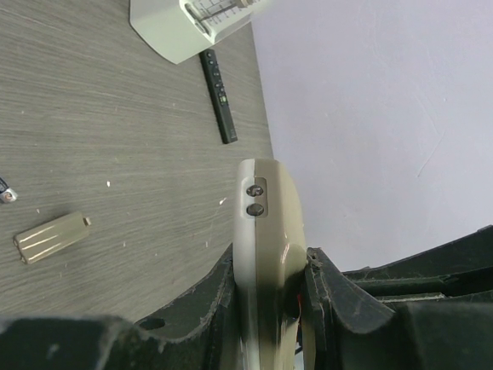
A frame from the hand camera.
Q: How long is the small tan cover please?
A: Somewhere around 6.2 centimeters.
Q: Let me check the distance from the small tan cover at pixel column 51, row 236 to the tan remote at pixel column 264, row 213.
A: It comes to 26.1 centimeters.
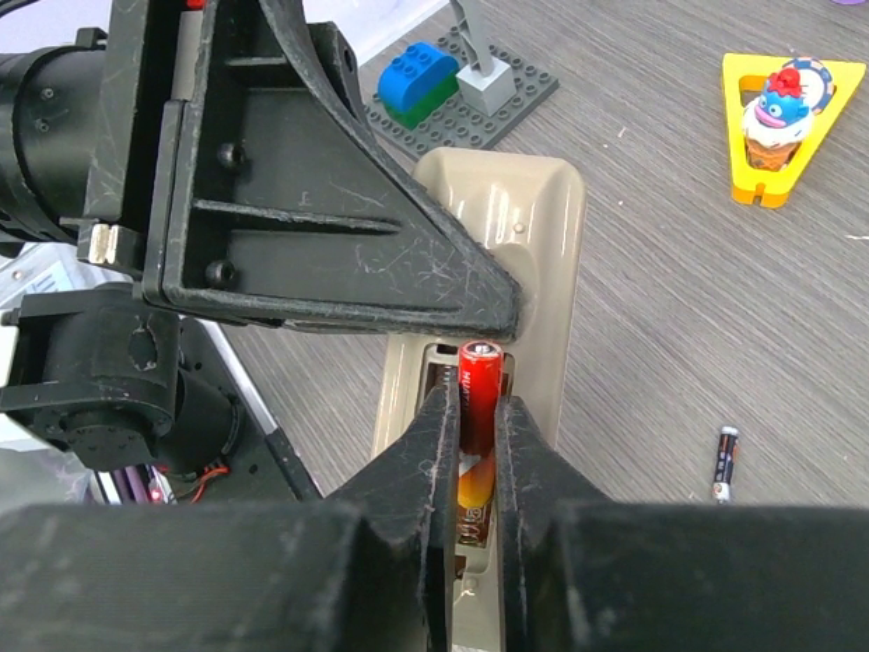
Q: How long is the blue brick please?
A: Somewhere around 6.1 centimeters.
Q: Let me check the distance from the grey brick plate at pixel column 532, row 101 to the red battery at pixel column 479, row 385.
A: It comes to 40.6 centimeters.
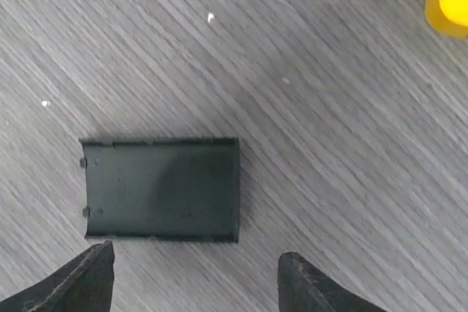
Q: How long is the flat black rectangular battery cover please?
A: Somewhere around 6.1 centimeters.
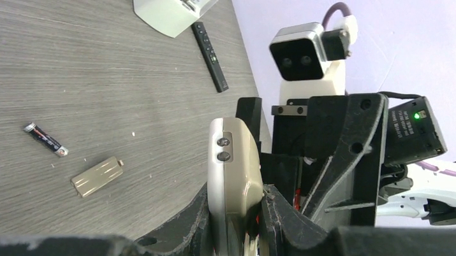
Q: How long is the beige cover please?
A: Somewhere around 6.0 centimeters.
